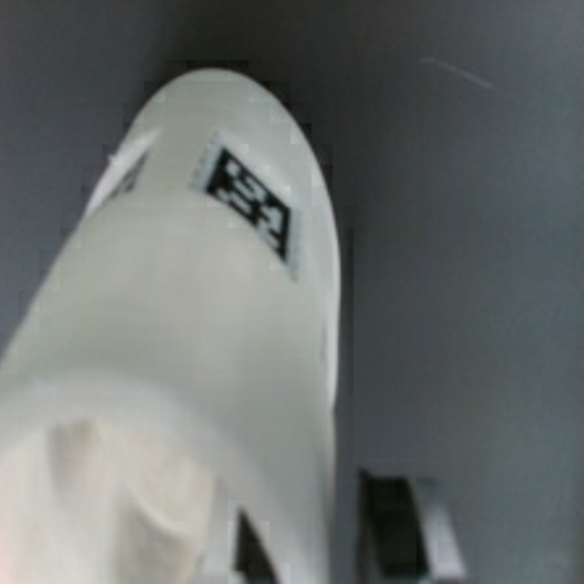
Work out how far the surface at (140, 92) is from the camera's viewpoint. Close to 145 millimeters.
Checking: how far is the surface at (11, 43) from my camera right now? It's 142 millimeters away.
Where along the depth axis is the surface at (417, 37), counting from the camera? That's 142 millimeters.
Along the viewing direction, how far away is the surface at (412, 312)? About 161 millimeters.
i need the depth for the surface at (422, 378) About 166 millimeters from the camera.
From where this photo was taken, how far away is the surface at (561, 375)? Looks like 166 millimeters.
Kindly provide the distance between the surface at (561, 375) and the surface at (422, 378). About 56 millimeters, straight-line.
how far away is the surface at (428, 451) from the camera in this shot Maybe 172 millimeters.
